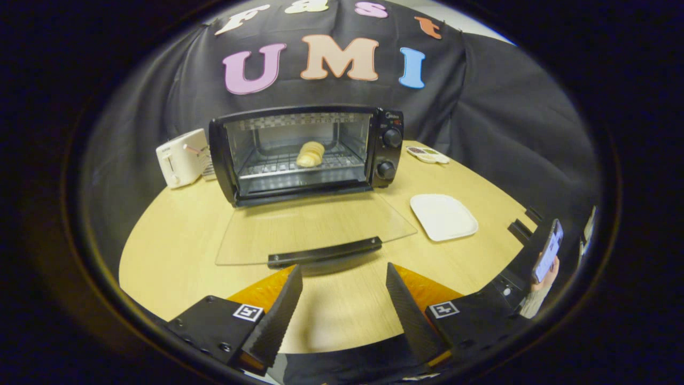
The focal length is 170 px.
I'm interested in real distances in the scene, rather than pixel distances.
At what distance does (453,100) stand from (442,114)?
151 millimetres

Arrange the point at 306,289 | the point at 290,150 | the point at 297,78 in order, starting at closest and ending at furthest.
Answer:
the point at 306,289 < the point at 290,150 < the point at 297,78

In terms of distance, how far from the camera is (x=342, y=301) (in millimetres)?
168

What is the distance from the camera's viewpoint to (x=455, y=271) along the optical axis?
0.201m

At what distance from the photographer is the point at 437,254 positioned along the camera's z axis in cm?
23.3

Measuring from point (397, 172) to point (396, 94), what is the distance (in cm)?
52.7

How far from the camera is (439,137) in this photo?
2.864 ft

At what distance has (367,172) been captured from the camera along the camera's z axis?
1.138ft

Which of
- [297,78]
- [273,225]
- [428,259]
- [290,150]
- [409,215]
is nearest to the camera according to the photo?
[428,259]

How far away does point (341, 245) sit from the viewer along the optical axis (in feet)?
0.636

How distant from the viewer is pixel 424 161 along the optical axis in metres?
0.587

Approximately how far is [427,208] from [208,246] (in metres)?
0.414

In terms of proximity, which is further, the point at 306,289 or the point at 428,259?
the point at 428,259

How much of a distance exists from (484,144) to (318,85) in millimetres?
900

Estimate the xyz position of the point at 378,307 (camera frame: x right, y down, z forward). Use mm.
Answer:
(37, 140, 160)

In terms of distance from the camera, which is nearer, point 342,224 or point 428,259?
point 428,259

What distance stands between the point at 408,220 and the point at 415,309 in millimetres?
254

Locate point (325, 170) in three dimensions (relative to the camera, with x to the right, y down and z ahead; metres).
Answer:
(-0.041, -0.067, 0.345)

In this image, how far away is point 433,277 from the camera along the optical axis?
0.197 meters

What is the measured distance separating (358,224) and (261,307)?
229 millimetres

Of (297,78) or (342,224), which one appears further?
(297,78)

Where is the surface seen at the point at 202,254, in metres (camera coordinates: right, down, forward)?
(-0.228, 0.100, 0.194)

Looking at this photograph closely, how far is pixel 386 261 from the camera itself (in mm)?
223
